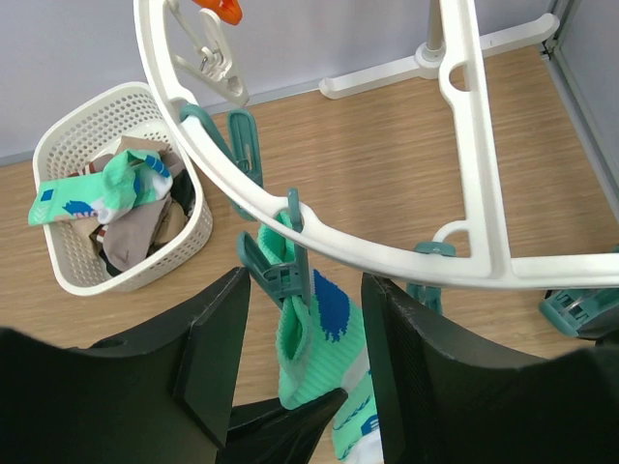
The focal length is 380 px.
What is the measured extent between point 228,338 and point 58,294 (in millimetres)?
638

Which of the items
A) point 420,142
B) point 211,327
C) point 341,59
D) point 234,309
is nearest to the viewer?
point 211,327

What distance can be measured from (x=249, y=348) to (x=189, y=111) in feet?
1.377

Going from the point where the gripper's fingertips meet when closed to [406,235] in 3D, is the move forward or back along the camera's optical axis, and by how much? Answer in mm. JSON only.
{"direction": "forward", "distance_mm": 368}

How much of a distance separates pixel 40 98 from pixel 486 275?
809 millimetres

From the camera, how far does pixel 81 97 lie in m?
0.673

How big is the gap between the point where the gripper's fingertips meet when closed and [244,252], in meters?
0.034

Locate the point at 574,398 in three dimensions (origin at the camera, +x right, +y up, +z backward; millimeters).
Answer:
(25, -16, -36)

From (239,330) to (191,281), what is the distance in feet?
1.532

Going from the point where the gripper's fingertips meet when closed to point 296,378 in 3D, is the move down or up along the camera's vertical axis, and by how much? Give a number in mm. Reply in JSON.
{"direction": "down", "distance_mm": 73}

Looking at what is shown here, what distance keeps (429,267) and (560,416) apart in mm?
91

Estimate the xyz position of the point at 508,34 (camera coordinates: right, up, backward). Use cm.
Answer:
(30.7, 30.8, -58.4)

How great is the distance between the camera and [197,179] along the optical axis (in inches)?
20.76

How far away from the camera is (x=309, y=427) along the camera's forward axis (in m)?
0.260

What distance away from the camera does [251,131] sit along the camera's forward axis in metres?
0.169

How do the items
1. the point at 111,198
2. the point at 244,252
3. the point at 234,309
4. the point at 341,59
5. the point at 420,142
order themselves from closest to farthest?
the point at 234,309, the point at 244,252, the point at 111,198, the point at 420,142, the point at 341,59

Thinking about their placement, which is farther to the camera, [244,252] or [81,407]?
[244,252]

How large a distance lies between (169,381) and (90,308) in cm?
61.8

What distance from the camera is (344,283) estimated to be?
1.679 ft

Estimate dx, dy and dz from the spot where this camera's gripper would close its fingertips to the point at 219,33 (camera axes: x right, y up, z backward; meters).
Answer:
(-0.045, 0.120, -0.045)

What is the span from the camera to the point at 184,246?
52.7 cm

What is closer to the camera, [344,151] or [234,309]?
[234,309]

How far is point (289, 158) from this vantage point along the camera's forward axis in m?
0.613

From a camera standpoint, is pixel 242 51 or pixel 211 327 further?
pixel 242 51

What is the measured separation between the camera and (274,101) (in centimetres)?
66.6

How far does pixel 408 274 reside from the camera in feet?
0.418

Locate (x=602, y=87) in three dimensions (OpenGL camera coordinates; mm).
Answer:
(404, 200, -521)
